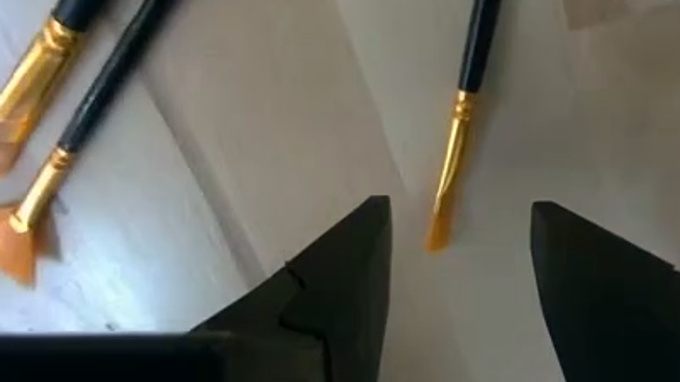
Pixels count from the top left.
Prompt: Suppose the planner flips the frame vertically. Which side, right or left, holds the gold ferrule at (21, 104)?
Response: Left.

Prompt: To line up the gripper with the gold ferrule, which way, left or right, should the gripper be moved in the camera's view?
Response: Left.

